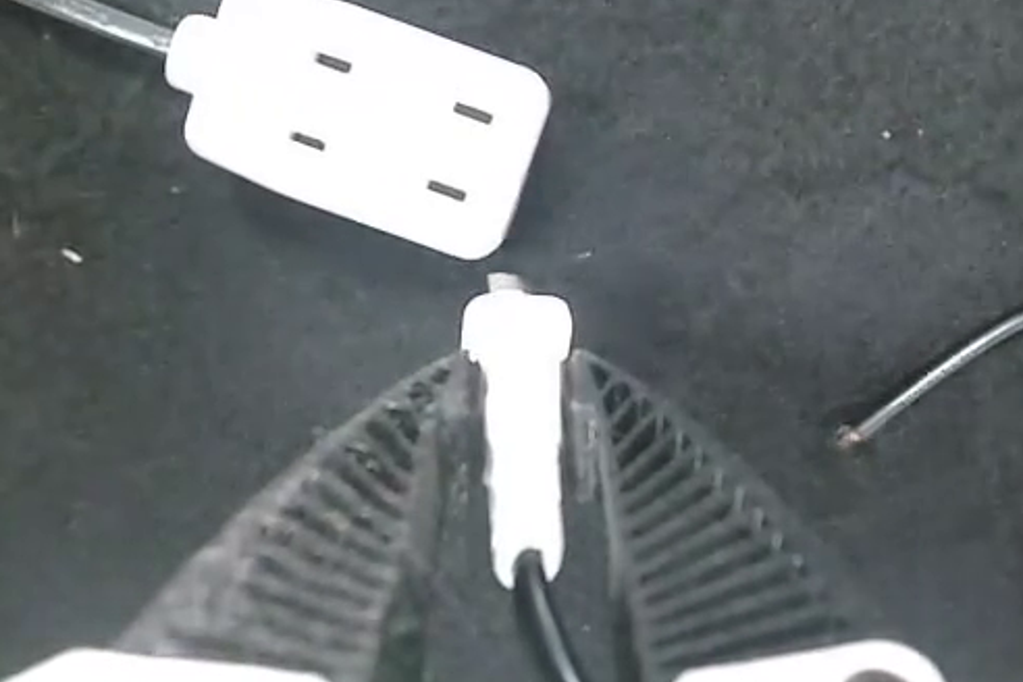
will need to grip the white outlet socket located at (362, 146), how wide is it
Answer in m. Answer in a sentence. In reality, the white outlet socket located at (362, 146) is 0.030 meters wide.
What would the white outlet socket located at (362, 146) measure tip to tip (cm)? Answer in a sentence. The maximum extent of the white outlet socket located at (362, 146) is roughly 5.7 centimeters.
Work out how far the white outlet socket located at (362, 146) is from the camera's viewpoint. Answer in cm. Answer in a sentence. In this image, the depth of the white outlet socket located at (362, 146) is roughly 13.9 centimeters.
